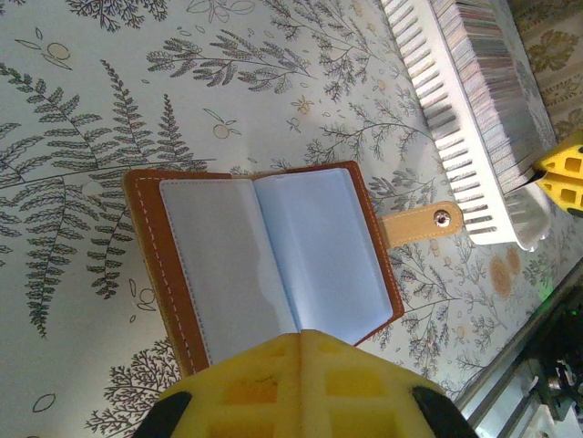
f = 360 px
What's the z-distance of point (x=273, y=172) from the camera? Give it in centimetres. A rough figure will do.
~19 centimetres

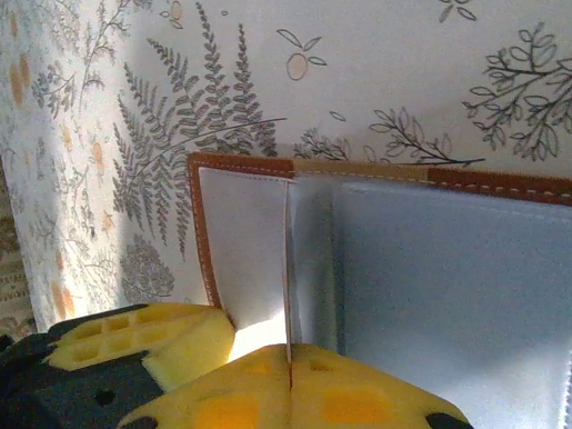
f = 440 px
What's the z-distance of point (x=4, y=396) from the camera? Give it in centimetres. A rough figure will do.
~14 centimetres

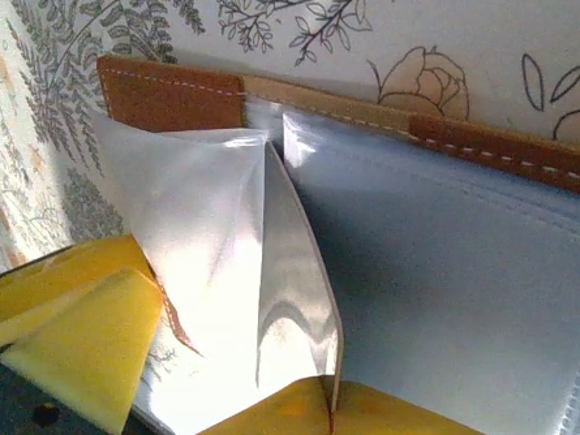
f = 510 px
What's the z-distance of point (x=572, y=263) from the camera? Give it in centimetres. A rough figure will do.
~7 centimetres

